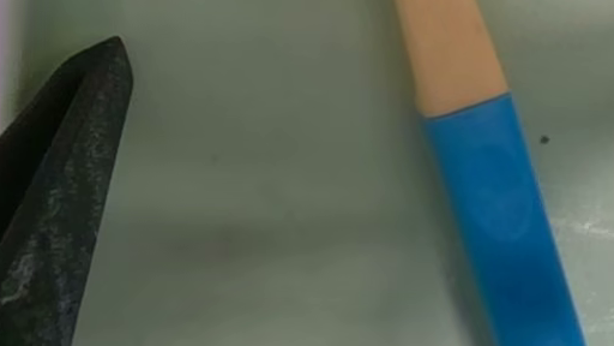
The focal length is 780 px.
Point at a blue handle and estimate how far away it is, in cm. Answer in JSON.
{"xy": [479, 138], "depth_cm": 12.0}
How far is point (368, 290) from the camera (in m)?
0.137
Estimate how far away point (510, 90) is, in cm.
12.4
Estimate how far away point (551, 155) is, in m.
0.136
